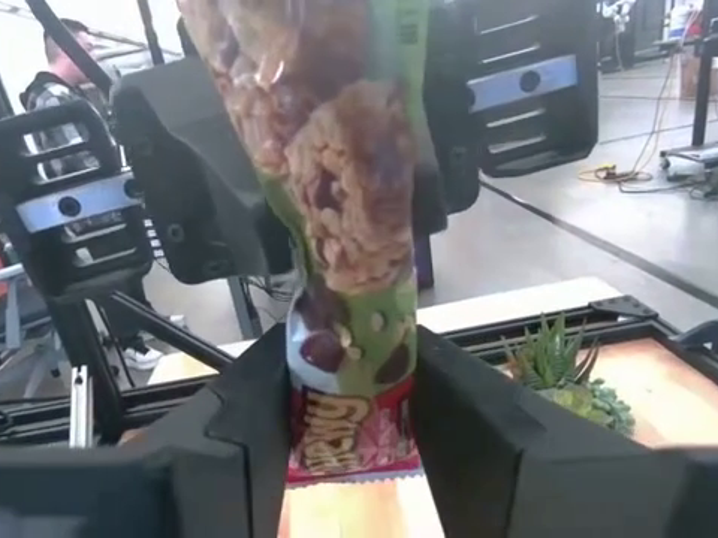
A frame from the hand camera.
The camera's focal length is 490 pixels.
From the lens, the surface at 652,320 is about 694 mm away.
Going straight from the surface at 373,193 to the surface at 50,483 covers 60 mm.
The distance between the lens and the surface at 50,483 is 31 mm.
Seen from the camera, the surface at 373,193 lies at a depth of 80 mm.
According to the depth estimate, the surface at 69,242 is 142 mm from the camera.
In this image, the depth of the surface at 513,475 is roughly 68 mm.
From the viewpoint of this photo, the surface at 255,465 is 62 mm away.
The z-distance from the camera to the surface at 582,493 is 56 mm.
